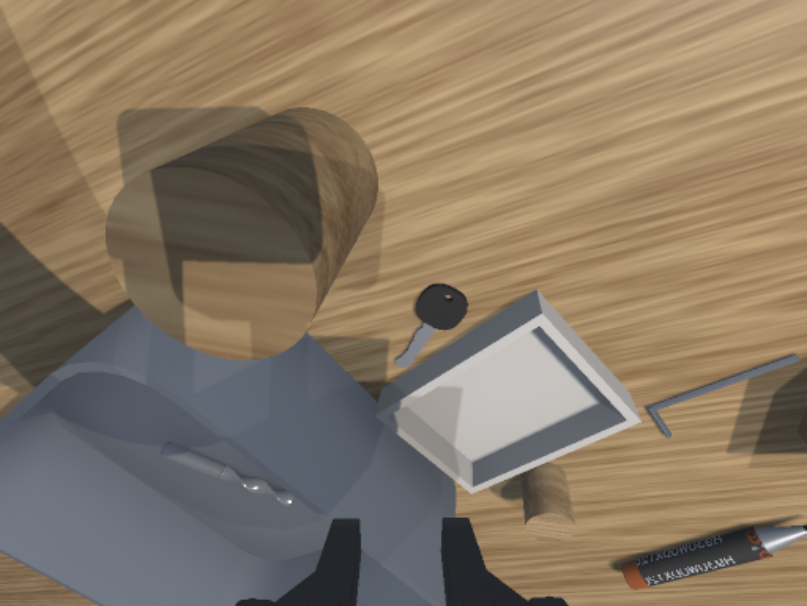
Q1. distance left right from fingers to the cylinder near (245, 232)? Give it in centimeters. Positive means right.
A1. -3.8

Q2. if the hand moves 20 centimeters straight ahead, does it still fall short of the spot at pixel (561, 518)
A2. no

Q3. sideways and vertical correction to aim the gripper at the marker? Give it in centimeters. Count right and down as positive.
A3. 19.2, 14.4

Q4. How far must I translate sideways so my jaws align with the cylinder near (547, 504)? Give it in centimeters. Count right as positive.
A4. 8.1

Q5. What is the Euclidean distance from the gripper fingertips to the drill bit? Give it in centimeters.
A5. 22.7

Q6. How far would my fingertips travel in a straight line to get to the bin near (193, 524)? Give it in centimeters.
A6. 31.0

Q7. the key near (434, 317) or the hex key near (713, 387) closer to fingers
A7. key

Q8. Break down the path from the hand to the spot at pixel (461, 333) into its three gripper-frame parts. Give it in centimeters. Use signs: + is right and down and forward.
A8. 3.1, -0.4, 11.4

